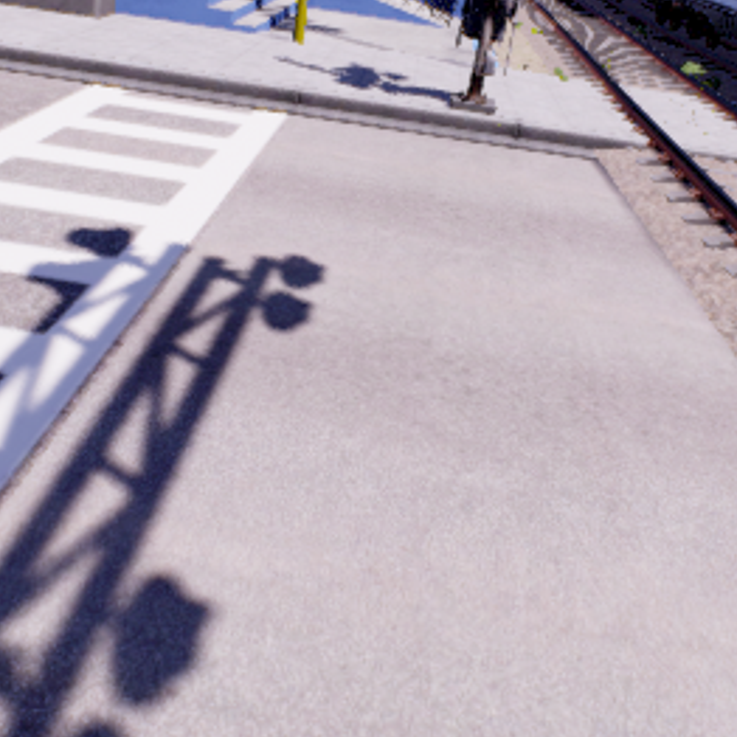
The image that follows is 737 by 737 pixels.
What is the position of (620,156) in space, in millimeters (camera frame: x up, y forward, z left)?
(3081, 12539, -3595)

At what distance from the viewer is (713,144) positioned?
13.5m

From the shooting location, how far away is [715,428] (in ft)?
20.5

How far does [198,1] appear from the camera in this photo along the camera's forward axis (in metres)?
16.9

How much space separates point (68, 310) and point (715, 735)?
4.77m

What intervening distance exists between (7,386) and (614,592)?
3.65m

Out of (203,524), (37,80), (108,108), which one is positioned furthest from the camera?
(37,80)

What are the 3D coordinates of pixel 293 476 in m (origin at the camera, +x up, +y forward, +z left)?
(-0.56, 5.13, 0.41)

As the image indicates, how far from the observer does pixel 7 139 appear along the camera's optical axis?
9805mm

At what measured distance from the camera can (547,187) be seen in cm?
1107

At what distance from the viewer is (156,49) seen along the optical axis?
46.9 feet

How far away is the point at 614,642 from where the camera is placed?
4.38 meters

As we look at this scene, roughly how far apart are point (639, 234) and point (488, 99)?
15.6 ft

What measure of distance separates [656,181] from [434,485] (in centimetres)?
766

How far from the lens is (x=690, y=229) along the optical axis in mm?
9840

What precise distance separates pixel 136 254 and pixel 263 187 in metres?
2.41

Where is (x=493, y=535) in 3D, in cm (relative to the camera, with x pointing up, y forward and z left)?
(-84, 493, -66)

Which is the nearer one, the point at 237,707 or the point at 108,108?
the point at 237,707

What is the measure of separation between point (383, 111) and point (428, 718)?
10.4 metres

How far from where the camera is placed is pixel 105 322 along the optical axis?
6397 mm

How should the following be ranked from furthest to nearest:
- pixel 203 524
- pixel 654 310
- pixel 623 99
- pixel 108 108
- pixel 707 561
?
pixel 623 99 → pixel 108 108 → pixel 654 310 → pixel 707 561 → pixel 203 524

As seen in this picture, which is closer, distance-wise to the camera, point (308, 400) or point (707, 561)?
point (707, 561)

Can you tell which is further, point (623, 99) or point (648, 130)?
point (623, 99)
